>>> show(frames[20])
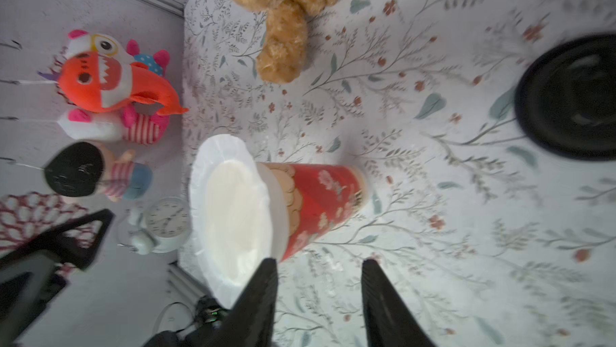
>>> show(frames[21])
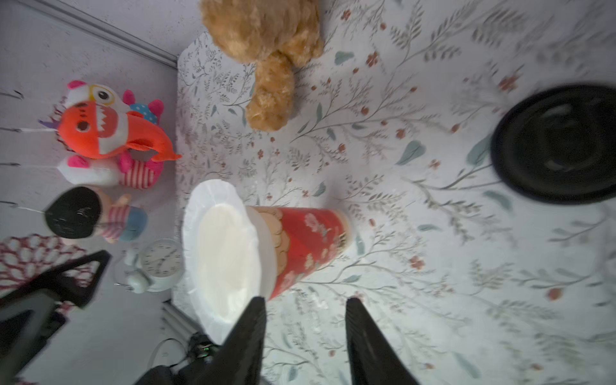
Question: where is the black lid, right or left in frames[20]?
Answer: right

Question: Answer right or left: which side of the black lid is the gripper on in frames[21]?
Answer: left

